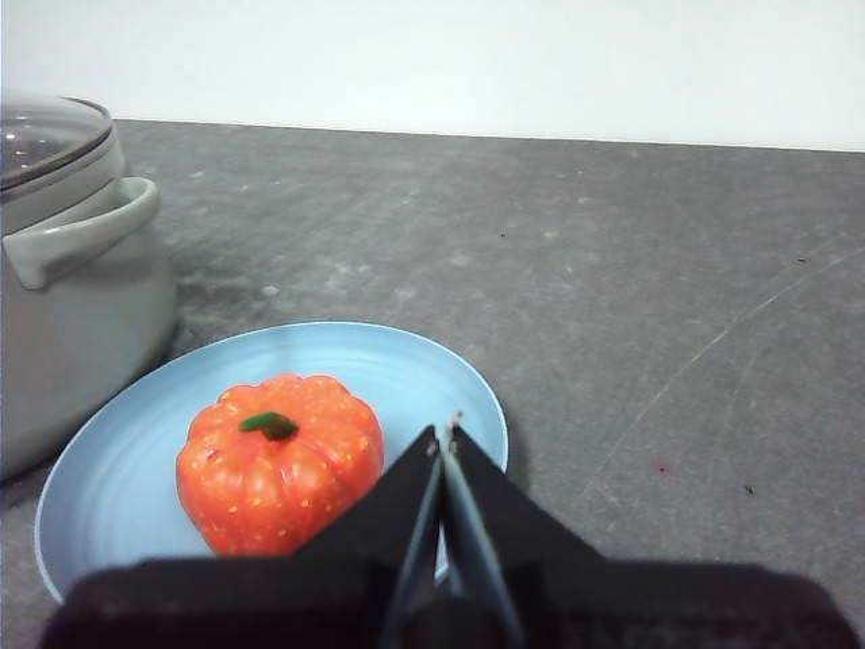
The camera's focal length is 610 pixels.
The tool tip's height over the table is 12.4 centimetres.
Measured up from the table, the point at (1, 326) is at 8.9 centimetres.
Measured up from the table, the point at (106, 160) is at 13.0 centimetres.
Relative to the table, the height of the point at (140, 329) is 5.0 centimetres.
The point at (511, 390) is 0.0 centimetres above the table.
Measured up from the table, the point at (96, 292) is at 8.2 centimetres.
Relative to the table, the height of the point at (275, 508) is 4.9 centimetres.
